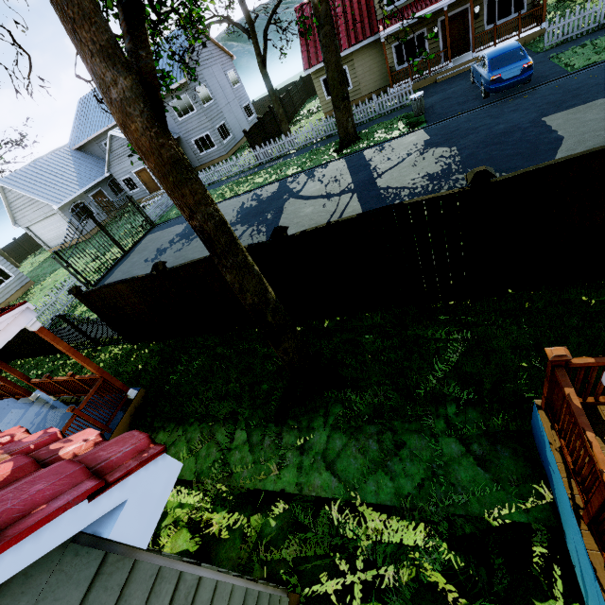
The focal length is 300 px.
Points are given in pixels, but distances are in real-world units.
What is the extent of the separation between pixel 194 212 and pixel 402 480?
4570 mm

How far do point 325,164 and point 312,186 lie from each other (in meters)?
2.49

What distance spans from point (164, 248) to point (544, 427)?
703 inches

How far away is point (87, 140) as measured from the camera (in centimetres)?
2825

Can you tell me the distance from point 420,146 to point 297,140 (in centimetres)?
966

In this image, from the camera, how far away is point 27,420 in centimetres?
871

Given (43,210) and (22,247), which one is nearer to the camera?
(43,210)

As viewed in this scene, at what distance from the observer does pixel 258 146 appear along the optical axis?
67.5ft

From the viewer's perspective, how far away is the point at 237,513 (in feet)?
16.2

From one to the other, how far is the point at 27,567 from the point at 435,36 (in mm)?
25672

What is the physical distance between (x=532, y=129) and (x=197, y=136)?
2521 cm

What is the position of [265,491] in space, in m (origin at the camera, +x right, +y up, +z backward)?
(-0.62, -3.15, -5.06)

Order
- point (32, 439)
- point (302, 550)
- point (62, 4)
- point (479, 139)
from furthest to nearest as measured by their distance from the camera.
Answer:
point (479, 139) → point (302, 550) → point (62, 4) → point (32, 439)

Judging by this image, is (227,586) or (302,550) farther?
(302,550)

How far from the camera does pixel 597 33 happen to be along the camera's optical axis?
44.2 ft

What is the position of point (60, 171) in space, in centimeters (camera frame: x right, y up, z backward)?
(-2162, 1167, -2697)

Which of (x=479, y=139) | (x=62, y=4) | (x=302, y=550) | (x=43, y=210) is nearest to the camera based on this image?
(x=62, y=4)

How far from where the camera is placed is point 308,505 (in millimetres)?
4684

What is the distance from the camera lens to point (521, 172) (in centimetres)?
427

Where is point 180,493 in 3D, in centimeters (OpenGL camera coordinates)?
(-220, -345, -545)

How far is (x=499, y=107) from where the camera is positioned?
12.4 meters

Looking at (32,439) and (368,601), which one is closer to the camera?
(32,439)

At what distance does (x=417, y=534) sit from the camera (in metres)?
3.78
